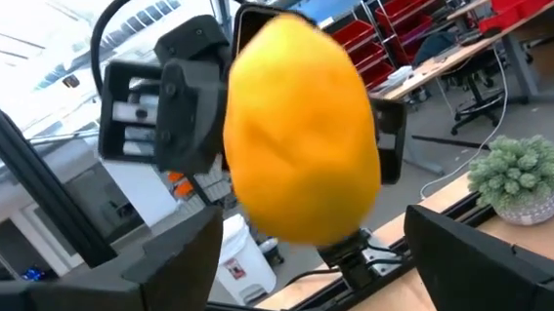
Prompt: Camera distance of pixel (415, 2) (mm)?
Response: Approx. 4316 mm

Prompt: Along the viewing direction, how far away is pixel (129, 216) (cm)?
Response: Approx. 497.4 cm

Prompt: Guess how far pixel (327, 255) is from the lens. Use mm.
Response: Approx. 573 mm

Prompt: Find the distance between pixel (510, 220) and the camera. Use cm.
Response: Approx. 53.6 cm

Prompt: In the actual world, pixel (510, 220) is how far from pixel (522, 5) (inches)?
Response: Approx. 100.5 in

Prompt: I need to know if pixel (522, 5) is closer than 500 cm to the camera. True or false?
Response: True

